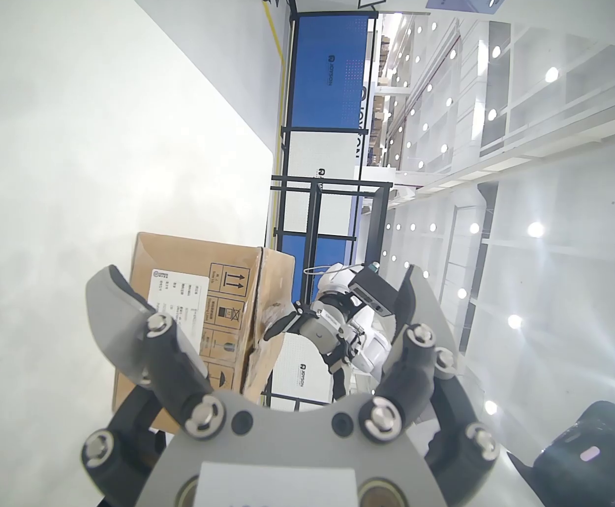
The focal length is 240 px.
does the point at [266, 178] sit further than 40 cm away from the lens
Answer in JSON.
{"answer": true}

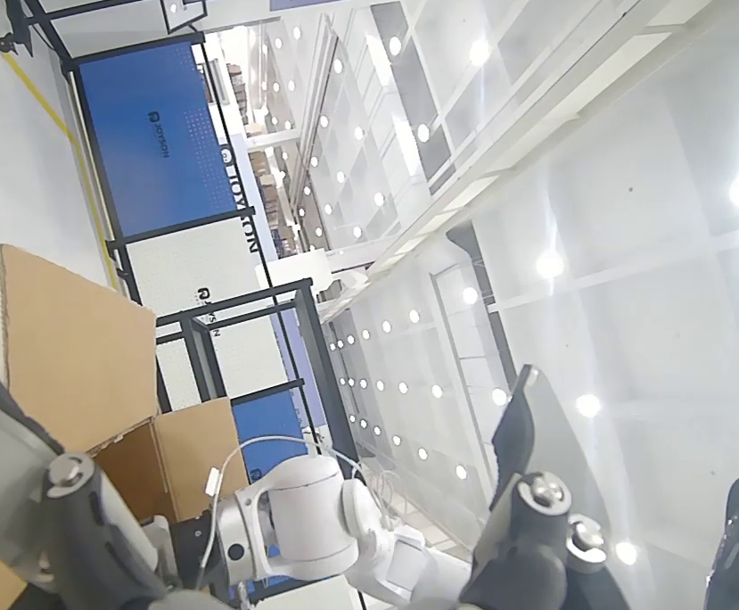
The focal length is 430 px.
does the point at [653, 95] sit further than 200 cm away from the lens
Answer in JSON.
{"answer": true}

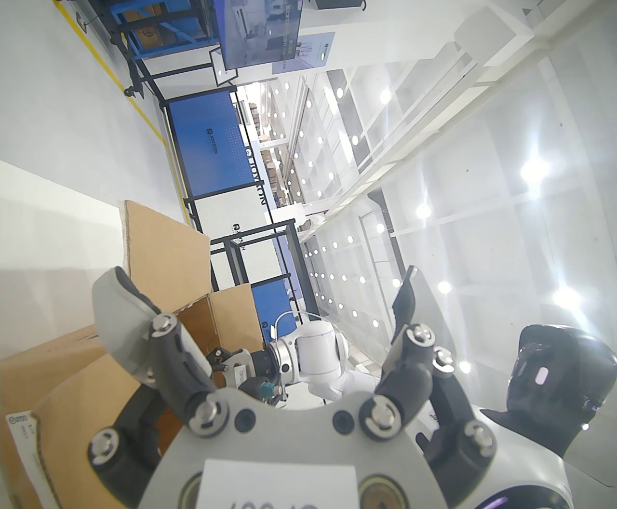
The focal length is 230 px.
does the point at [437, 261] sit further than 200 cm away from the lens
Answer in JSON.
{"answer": true}

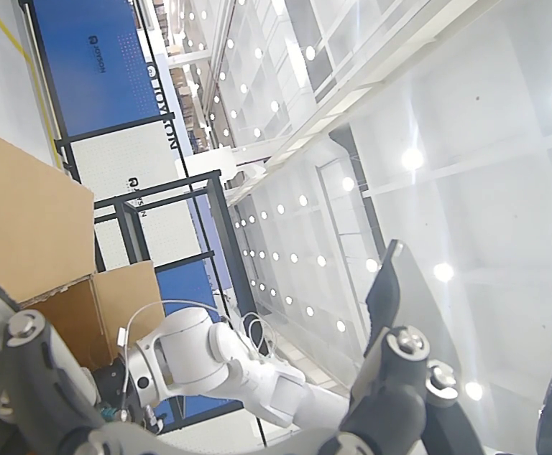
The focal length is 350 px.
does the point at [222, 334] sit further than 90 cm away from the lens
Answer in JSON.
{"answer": false}

